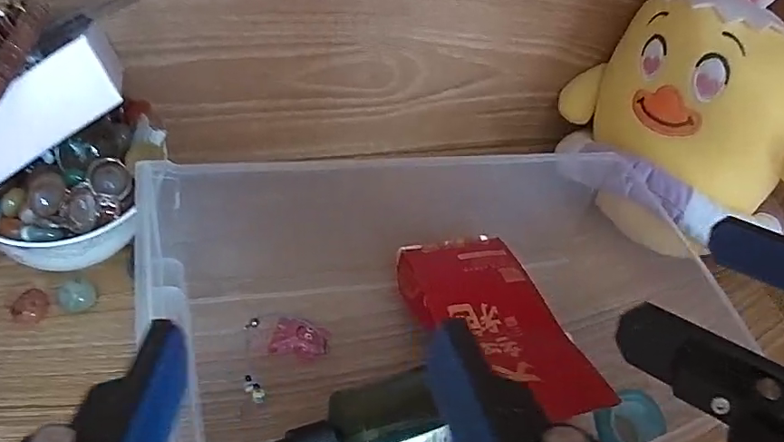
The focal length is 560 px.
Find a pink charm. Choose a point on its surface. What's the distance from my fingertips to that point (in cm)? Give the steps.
Where the fingertips would meet: at (308, 336), depth ≈ 13.1 cm
Pink charm: at (303, 339), depth ≈ 25.1 cm
Forward = object depth - fingertip depth = 25.1 - 13.1 = 12.0 cm
Right of the fingertips ≈ -0.3 cm
Down from the fingertips ≈ 3.4 cm
Straight-line distance = √(forward² + right² + down²) = √(12.0² + (-0.3)² + 3.4²) = 12.5 cm
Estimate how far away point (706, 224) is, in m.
0.251
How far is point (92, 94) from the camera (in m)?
0.218
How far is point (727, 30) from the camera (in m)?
0.250
